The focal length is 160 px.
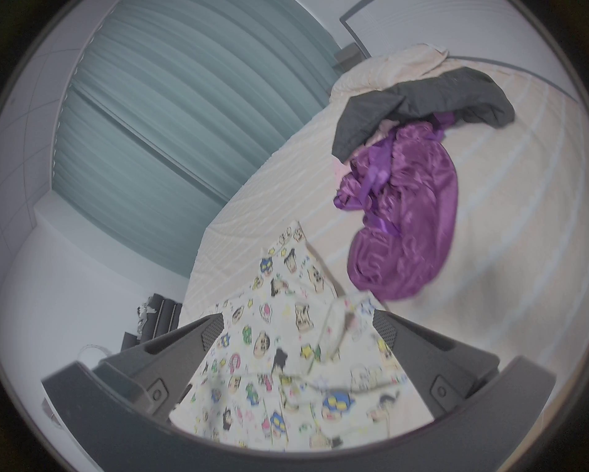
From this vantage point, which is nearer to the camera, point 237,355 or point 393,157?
point 393,157

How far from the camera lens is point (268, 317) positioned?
324 mm

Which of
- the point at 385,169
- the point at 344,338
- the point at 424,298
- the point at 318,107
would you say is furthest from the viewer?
the point at 318,107

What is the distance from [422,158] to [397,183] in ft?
0.287

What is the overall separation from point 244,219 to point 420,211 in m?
0.706

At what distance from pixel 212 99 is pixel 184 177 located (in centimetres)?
75.3

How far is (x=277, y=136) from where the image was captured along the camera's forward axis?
1246 mm

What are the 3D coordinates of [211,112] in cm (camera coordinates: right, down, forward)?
(-67.6, -100.1, 101.0)

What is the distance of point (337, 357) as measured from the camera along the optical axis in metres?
0.198

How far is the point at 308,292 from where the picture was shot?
0.914ft

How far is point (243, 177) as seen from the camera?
1436 millimetres

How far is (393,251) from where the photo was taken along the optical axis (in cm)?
20.2

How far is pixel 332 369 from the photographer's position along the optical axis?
19.0cm

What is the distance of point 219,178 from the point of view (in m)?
1.394

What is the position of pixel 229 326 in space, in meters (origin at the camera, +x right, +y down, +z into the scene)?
(-0.185, 0.258, 0.401)

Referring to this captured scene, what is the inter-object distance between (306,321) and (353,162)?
0.999 ft

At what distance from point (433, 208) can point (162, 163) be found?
186.6cm

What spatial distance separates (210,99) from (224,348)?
158.2cm

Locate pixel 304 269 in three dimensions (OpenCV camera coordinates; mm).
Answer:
(19, 67, 317)

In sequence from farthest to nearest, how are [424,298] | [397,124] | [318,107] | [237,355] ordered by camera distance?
[318,107]
[237,355]
[397,124]
[424,298]

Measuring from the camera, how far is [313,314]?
257mm

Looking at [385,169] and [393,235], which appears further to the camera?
[385,169]

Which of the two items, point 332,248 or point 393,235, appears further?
point 332,248
